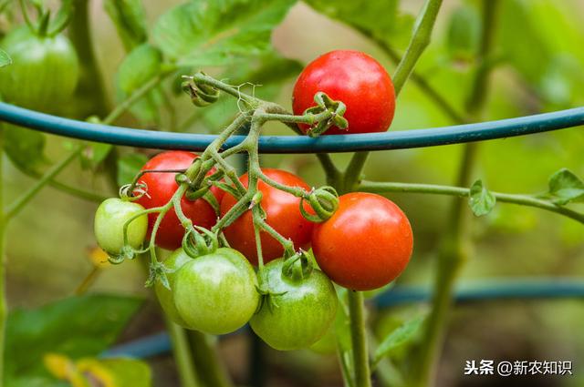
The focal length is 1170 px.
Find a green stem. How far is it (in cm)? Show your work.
Position in the image: (40, 184)
Edge pixels: (5, 217), (80, 147)
Apparent span = sqrt((80 - 5)**2 + (217 - 147)**2) = 103 px
Actual span ~ 3.8 cm
Depth = focal length * actual span / apparent span = 1170 * 3.8 / 103 = 43.2 cm
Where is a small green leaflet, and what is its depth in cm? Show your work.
Position in the image: (140, 76)
Edge pixels: (139, 45), (144, 121)
Apparent span = sqrt((144 - 139)**2 + (121 - 45)**2) = 76 px
Actual span ~ 2.9 cm
Depth = focal length * actual span / apparent span = 1170 * 2.9 / 76 = 44.6 cm
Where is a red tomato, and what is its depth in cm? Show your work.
Position in the image: (349, 89)
Edge pixels: (300, 74), (394, 106)
Apparent span = sqrt((394 - 300)**2 + (106 - 74)**2) = 99 px
Actual span ~ 3.0 cm
Depth = focal length * actual span / apparent span = 1170 * 3.0 / 99 = 35.5 cm
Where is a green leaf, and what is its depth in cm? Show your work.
Position in the image: (64, 330)
Edge pixels: (5, 350), (140, 302)
Apparent span = sqrt((140 - 5)**2 + (350 - 302)**2) = 143 px
Actual span ~ 6.1 cm
Depth = focal length * actual span / apparent span = 1170 * 6.1 / 143 = 49.9 cm
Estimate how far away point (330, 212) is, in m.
0.338
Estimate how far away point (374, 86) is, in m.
0.345
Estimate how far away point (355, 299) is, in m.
0.373
